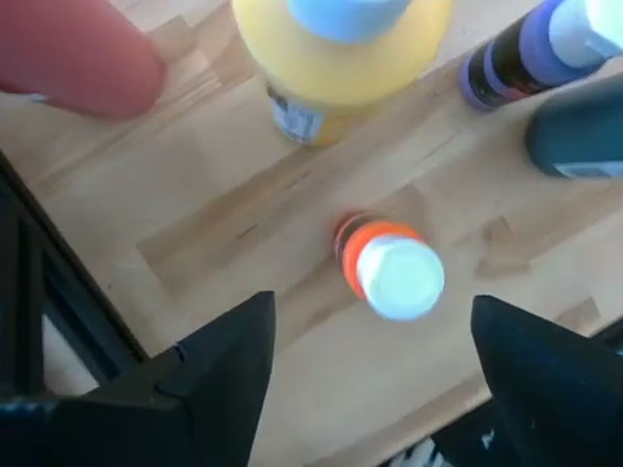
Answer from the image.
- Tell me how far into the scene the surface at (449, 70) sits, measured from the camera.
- 22 centimetres
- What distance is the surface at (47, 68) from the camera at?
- 14 centimetres
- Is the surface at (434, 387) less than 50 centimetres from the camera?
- Yep
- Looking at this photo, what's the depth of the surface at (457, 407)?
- 25 centimetres
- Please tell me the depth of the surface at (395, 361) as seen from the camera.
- 25 centimetres
